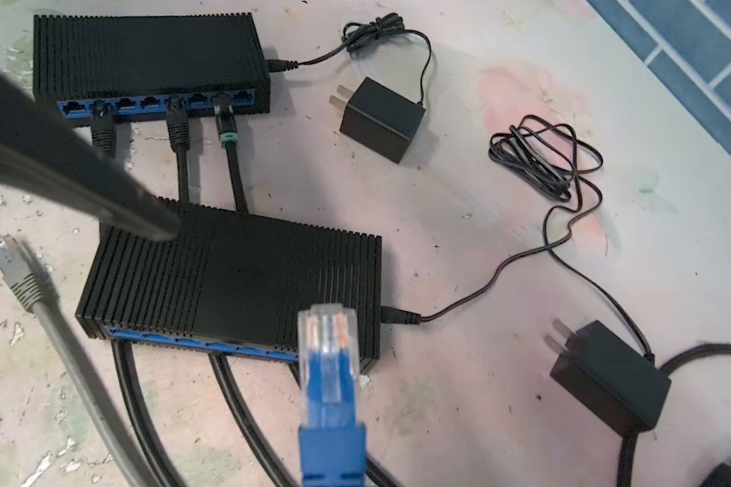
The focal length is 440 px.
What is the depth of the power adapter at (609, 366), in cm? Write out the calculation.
True span ≈ 4.0 cm
Edge pixels: (582, 402), (627, 344)
Apparent span = √((627 − 582)² + (402 − 344)²) = 73 px
Depth = focal length × true span / apparent span = 440 × 4.0 / 73 = 24.1 cm
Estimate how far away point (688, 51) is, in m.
0.435
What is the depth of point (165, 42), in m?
0.293
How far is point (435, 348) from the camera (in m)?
0.257
